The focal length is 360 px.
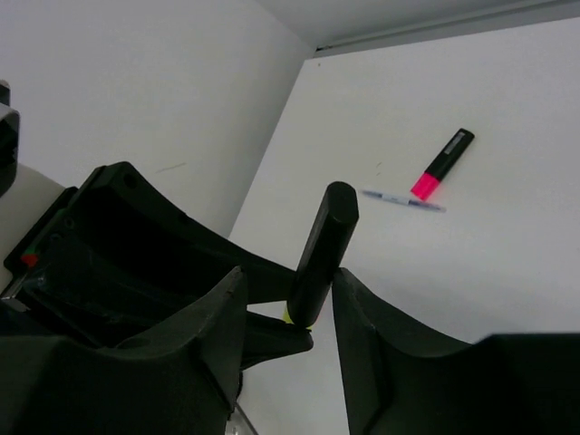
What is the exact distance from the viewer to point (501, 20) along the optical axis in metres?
0.49

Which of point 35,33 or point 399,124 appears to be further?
point 35,33

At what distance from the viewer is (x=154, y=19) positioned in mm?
726

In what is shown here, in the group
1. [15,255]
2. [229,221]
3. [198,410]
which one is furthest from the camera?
[229,221]

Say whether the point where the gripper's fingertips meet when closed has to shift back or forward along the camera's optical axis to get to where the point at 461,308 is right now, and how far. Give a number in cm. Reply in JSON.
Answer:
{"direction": "forward", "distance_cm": 25.5}

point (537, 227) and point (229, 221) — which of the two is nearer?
point (537, 227)

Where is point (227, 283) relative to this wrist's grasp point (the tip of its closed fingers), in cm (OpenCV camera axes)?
(-2.0, -0.1, -2.8)

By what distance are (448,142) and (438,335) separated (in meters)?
0.45

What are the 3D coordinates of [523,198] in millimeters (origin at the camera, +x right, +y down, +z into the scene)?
(251, -27, 392)

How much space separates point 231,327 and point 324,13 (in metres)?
0.80

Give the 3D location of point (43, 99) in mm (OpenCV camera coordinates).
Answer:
(-473, -229, 658)

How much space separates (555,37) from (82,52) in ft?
2.52

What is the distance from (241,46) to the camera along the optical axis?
2.755 ft

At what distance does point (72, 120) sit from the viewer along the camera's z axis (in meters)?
0.69

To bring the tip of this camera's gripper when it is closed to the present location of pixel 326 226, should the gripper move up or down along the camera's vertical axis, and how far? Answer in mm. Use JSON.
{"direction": "up", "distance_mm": 20}

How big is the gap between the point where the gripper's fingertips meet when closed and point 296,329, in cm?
4.1

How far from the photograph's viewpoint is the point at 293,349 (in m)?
0.18

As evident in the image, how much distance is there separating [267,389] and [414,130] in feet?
1.57

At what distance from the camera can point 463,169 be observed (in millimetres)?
455

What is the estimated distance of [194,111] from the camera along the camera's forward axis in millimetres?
819

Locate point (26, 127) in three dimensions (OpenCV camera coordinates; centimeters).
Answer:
(-50.1, -17.6, 65.4)

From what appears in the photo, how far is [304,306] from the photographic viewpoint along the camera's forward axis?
0.537ft

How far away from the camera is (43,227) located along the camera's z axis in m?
0.15

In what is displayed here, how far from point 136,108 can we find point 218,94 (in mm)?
189

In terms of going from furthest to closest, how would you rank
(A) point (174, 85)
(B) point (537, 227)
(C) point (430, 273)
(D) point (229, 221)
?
1. (D) point (229, 221)
2. (A) point (174, 85)
3. (C) point (430, 273)
4. (B) point (537, 227)

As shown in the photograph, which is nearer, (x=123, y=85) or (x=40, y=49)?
(x=40, y=49)

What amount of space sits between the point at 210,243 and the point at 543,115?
41.3cm
